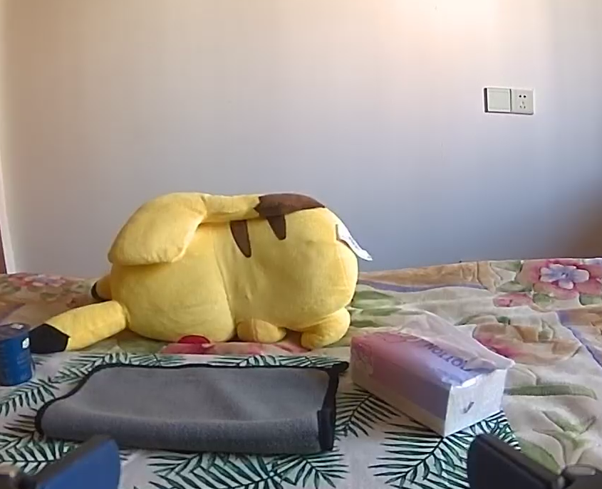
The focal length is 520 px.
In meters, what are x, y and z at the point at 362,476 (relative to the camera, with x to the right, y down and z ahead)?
(0.052, 0.191, 0.406)

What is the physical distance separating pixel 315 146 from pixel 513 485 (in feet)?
5.569

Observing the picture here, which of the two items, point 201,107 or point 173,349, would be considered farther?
point 201,107

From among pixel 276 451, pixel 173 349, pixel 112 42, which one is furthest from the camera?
pixel 112 42

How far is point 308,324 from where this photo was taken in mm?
770

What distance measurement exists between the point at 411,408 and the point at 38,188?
184.2 centimetres

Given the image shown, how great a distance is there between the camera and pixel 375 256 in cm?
179.5

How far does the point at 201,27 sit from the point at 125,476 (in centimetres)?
162.8

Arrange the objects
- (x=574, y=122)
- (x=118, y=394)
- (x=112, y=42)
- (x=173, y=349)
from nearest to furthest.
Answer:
1. (x=118, y=394)
2. (x=173, y=349)
3. (x=574, y=122)
4. (x=112, y=42)

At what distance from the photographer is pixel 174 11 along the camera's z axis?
170.2 cm

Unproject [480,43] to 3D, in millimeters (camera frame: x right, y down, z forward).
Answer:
(594, -687, 1613)

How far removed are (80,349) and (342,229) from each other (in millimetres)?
426

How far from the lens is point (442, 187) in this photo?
1721 millimetres

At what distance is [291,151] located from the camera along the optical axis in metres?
1.763

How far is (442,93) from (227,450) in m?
1.501

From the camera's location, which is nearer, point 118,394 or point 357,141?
point 118,394

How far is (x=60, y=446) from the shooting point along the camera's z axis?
443 millimetres

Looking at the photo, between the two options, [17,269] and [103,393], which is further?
[17,269]

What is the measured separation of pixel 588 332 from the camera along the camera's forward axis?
2.433 feet

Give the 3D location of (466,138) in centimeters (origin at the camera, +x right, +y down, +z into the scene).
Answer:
(54.6, -36.3, 168.1)

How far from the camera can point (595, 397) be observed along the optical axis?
0.540 metres

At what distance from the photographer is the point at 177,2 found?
1694mm

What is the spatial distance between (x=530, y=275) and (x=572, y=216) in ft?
2.877
